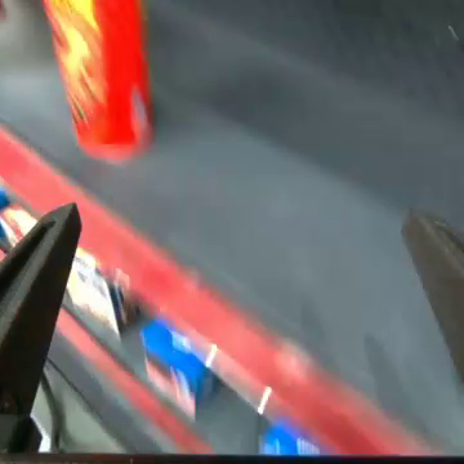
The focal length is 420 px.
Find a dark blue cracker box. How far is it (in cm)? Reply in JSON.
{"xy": [181, 374], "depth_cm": 52.0}
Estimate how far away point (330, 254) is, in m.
0.292
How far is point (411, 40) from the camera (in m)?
0.392
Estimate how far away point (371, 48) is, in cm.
42.0
